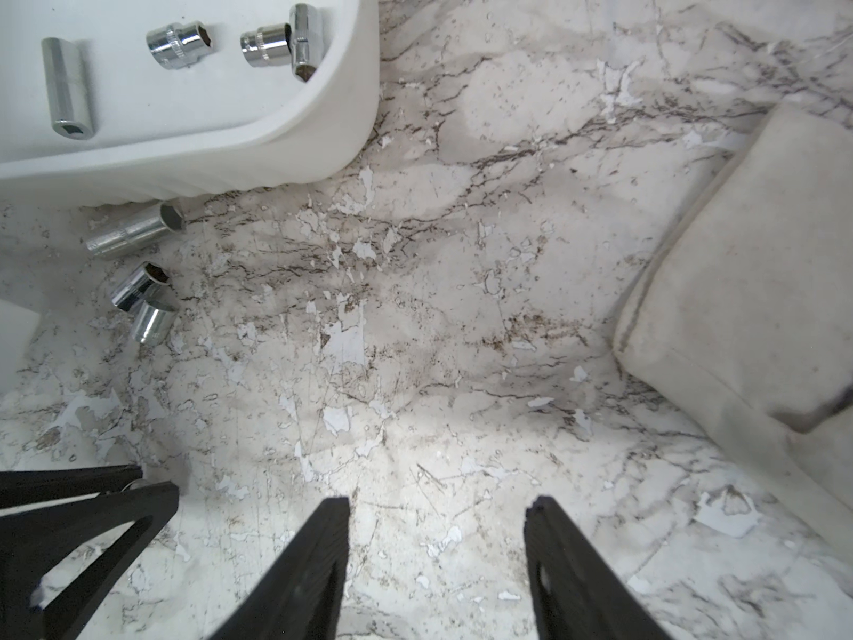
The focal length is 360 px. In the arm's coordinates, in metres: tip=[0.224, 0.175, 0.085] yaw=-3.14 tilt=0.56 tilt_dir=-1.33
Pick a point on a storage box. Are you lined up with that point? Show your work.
Storage box: at (191, 166)
Where the gripper would land: (453, 443)
Gap right in the picture ~ -0.100 m
Gap up in the picture ~ 0.109 m
Picture right, in the arm's axes = (cos(yaw), sin(yaw)) = (cos(-3.14), sin(-3.14)) = (-1.000, -0.002)
Picture up, in the arm's axes = (-sin(yaw), cos(yaw)) = (0.002, -1.000)
Move = gap right * picture right + gap up * picture up = -0.100 * (-1.000, -0.002) + 0.109 * (0.002, -1.000) = (0.100, -0.109) m
New position = tip + move = (0.224, 0.175) + (0.100, -0.109) = (0.324, 0.066) m
Length of the move = sqrt(0.100**2 + (-0.109)**2) = 0.148 m
Lined up (within 0.02 m)? 0.148 >= 0.02, so no
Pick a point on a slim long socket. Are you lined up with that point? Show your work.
Slim long socket: at (67, 86)
Where the gripper would land: (453, 443)
Gap right in the picture ~ -0.219 m
Gap up in the picture ~ 0.178 m
Picture right, in the arm's axes = (cos(yaw), sin(yaw)) = (cos(-3.14), sin(-3.14)) = (-1.000, -0.002)
Picture up, in the arm's axes = (-sin(yaw), cos(yaw)) = (0.002, -1.000)
Move = gap right * picture right + gap up * picture up = -0.219 * (-1.000, -0.002) + 0.178 * (0.002, -1.000) = (0.219, -0.178) m
New position = tip + move = (0.224, 0.175) + (0.219, -0.178) = (0.443, -0.003) m
Length of the move = sqrt(0.219**2 + (-0.178)**2) = 0.282 m
Lined up (within 0.02 m)? 0.282 >= 0.02, so no
